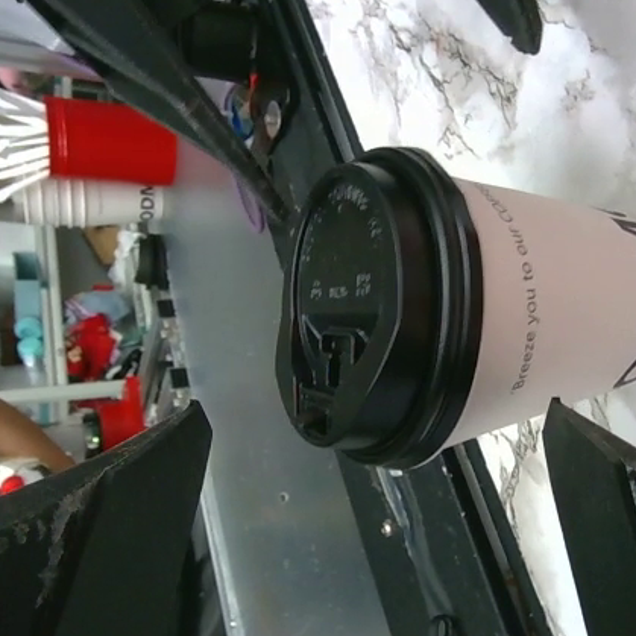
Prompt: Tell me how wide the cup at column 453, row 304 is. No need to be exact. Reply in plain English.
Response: Probably around 0.08 m.

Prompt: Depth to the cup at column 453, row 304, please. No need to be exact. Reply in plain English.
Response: That's 0.14 m.

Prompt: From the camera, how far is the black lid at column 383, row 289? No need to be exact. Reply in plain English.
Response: 0.15 m.

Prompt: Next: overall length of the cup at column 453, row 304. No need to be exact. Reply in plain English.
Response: Roughly 0.12 m.

